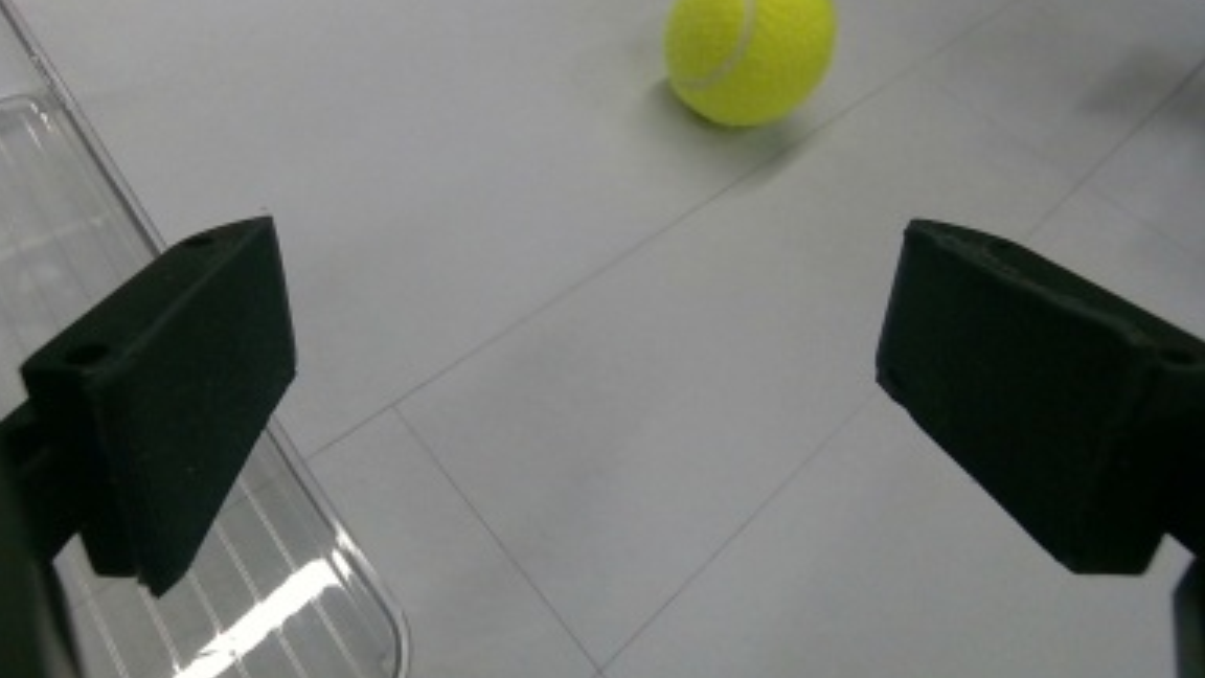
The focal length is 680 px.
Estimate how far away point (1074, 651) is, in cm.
19.1
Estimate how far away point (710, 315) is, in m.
0.24
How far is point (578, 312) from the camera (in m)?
0.23
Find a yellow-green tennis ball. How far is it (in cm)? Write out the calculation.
Position in the image: (748, 39)
Endpoints: (666, 37), (833, 37)
Span in pixels = 833 - 666 = 167 px
Real span ≈ 6.1 cm
Distance = focal length * real span / span in pixels = 680 * 6.1 / 167 = 24.8 cm
